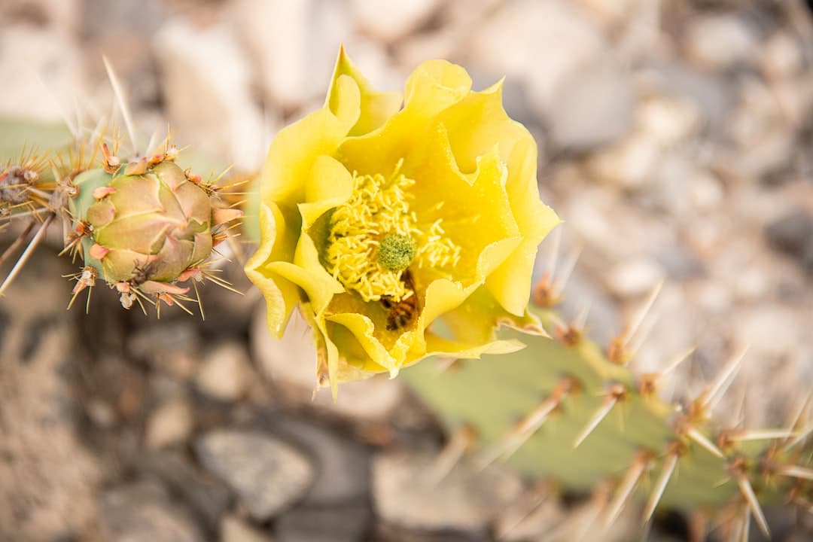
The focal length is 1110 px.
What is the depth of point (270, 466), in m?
0.402
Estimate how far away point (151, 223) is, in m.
0.228
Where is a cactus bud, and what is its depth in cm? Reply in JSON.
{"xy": [145, 226], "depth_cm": 22.8}
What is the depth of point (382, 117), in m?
0.264
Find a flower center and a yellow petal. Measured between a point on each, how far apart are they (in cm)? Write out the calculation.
Flower center: at (384, 239), depth ≈ 27.1 cm
Yellow petal: at (529, 226), depth ≈ 25.1 cm
Offset across the image ≈ 3.3 cm
Depth offset = 27.1 − 25.1 = 2.0 cm
Straight-line distance = √(offset across the image² + depth offset²) = √(3.3² + 2.0²) = 3.9 cm
